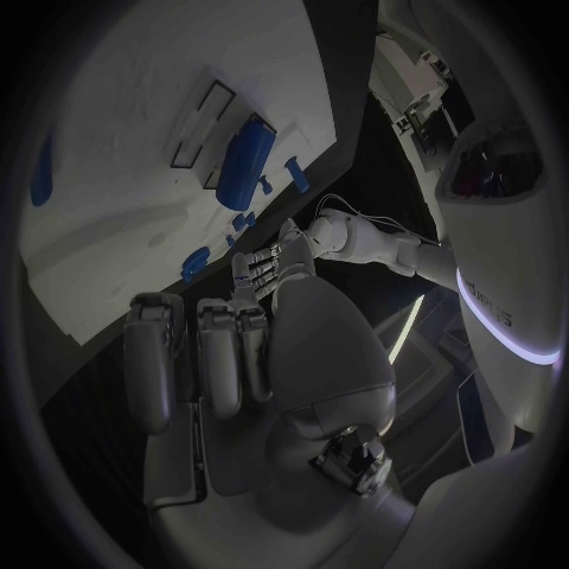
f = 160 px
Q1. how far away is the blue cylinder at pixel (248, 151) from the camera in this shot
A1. about 10.3 cm

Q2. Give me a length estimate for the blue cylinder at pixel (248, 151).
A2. about 6.2 cm

